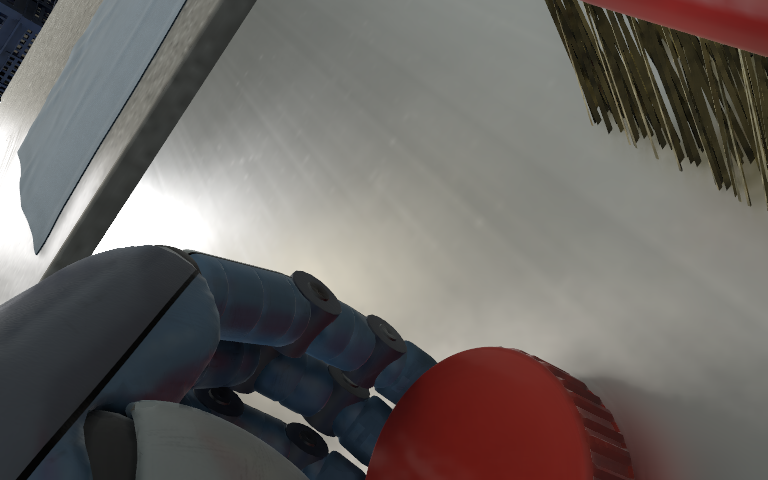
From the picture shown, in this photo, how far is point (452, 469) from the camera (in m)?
0.144

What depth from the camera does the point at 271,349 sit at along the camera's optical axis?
16.0 cm

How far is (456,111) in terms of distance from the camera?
22.0 centimetres

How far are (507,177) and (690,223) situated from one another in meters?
0.055

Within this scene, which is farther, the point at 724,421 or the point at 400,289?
the point at 400,289

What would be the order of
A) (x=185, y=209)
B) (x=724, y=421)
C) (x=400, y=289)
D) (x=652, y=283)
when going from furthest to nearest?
(x=185, y=209) → (x=400, y=289) → (x=652, y=283) → (x=724, y=421)

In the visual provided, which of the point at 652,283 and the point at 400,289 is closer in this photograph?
the point at 652,283

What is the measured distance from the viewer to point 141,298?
99mm

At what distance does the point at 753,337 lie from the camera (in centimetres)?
12.9

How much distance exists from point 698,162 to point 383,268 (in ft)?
0.311

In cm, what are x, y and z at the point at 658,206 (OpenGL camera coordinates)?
(5.8, 0.7, -15.4)

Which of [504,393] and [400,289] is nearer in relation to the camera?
[504,393]

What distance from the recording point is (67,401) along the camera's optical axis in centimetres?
7.5

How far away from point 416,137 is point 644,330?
10.7 centimetres

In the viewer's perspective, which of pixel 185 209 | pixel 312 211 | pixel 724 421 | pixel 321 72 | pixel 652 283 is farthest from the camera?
pixel 185 209

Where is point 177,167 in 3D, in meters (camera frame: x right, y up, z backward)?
(-0.106, 0.037, -0.375)

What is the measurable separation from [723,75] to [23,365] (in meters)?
0.109

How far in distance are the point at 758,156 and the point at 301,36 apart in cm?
23.7

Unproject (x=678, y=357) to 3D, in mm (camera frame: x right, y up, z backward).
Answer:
(55, -22, -138)

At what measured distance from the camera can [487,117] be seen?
0.683 feet

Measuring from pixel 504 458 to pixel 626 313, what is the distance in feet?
0.130

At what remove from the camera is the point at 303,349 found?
0.153 meters

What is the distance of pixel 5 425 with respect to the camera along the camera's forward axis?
0.067m
